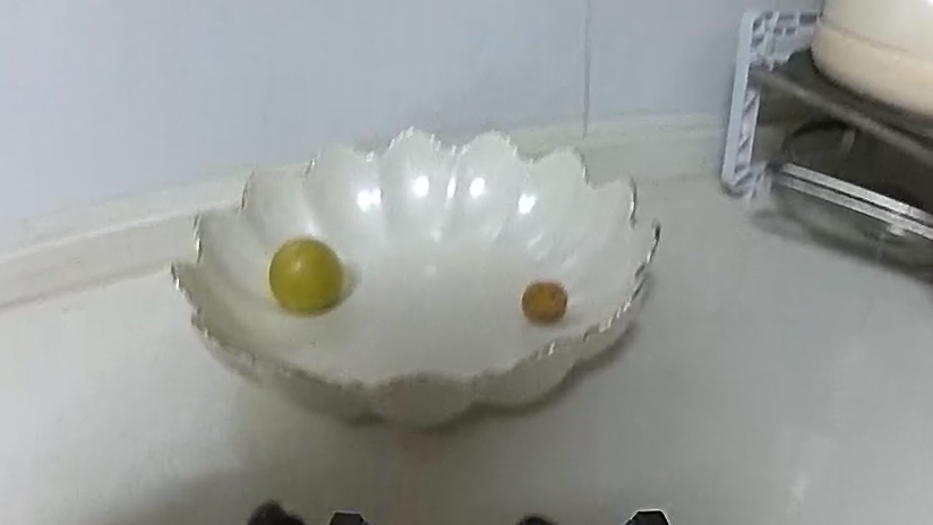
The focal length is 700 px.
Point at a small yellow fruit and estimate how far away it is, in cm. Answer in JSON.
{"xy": [307, 272], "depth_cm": 41.9}
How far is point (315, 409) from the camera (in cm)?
34.6
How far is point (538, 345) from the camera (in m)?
0.41
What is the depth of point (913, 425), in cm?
35.7
